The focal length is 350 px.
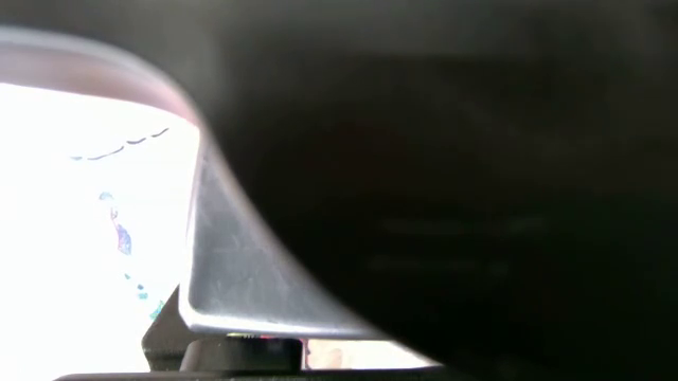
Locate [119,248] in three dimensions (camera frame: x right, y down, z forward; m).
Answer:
(-0.099, 0.026, 0.157)

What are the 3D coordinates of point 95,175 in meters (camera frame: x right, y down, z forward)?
(-0.115, -0.008, 0.165)

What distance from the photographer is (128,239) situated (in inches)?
6.25

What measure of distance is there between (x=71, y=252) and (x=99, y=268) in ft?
0.047

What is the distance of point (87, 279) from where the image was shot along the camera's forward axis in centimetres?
15.0

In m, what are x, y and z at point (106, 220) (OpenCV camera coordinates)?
(-0.106, 0.013, 0.159)

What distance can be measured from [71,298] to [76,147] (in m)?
0.071

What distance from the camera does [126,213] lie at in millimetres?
162

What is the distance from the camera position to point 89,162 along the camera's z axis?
16.6cm

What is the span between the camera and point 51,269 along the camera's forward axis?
5.88 inches

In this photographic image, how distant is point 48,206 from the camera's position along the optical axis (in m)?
0.156

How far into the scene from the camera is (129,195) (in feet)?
0.542

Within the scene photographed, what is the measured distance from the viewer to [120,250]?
157 mm

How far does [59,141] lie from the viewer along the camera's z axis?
0.166 meters
